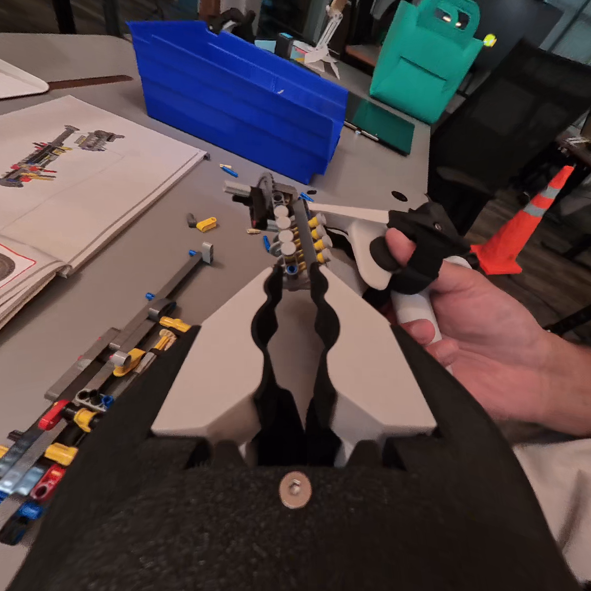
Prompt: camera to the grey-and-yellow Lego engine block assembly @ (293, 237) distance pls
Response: ~15.5 cm

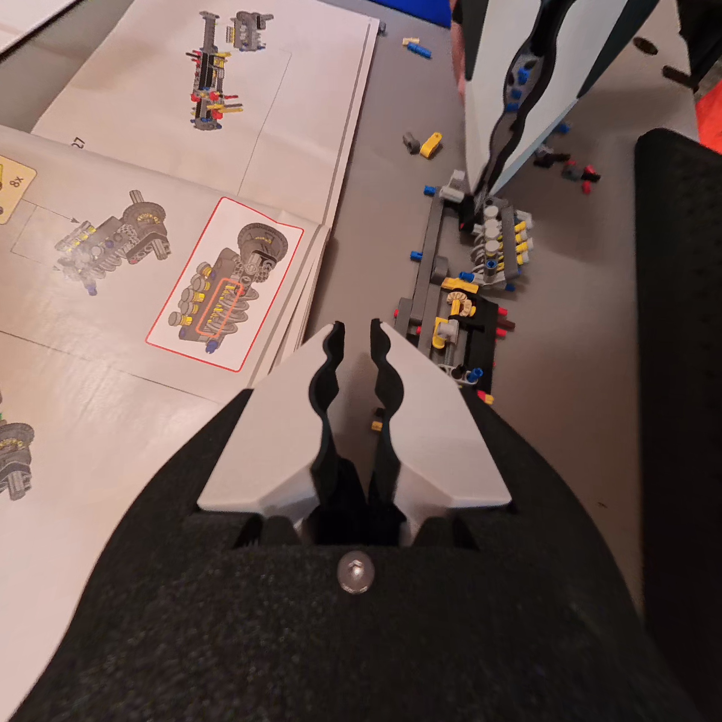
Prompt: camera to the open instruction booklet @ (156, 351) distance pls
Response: ~15.7 cm

